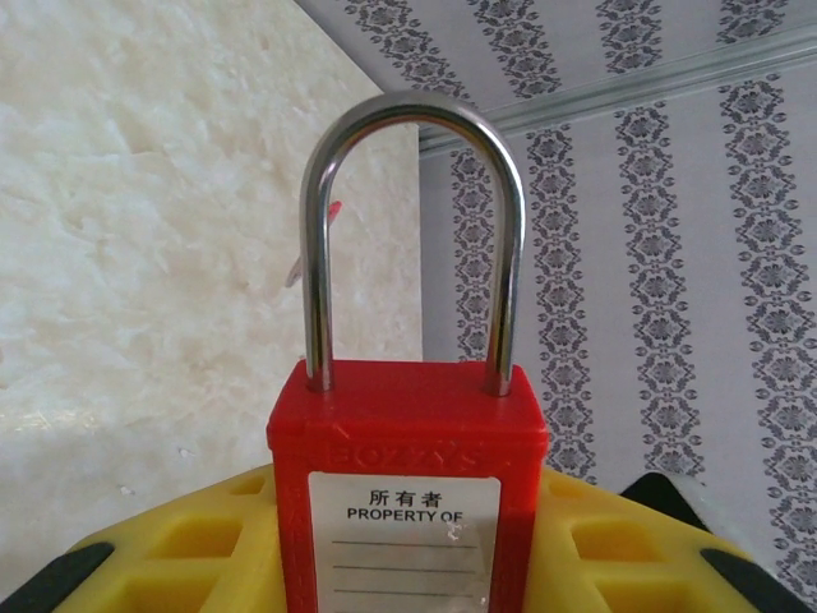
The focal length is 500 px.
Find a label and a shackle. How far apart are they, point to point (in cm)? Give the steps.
Label: pixel (404, 543), depth ≈ 7.5 cm
Shackle: pixel (381, 111), depth ≈ 6.7 cm
Gap in the image plane ≈ 6.2 cm
Depth gap = 7.5 - 6.7 = 0.8 cm
Total distance = sqrt(gap in the image plane^2 + depth gap^2) = sqrt(6.2^2 + 0.8^2) = 6.3 cm
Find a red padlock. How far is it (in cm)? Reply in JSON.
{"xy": [406, 462], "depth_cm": 7.0}
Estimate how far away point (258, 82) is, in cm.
50.1
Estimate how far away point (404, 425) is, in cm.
6.9
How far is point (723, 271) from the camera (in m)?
0.666
